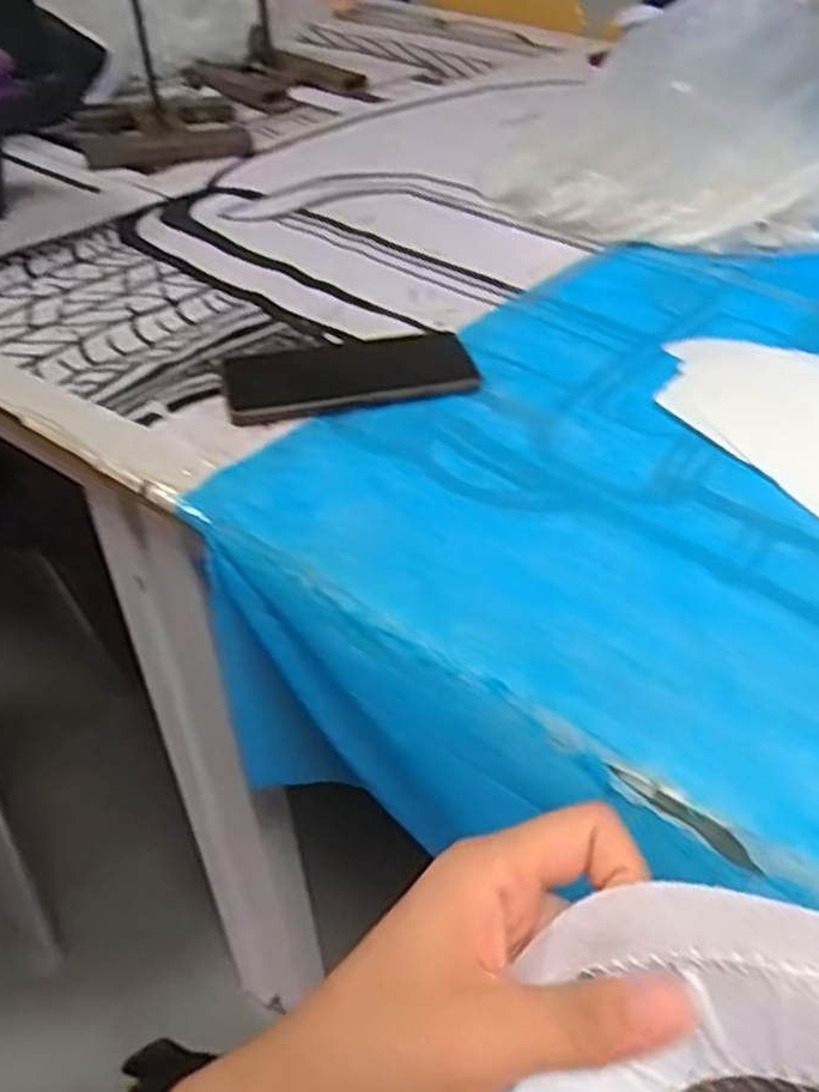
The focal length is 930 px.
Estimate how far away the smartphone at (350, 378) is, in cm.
61.7
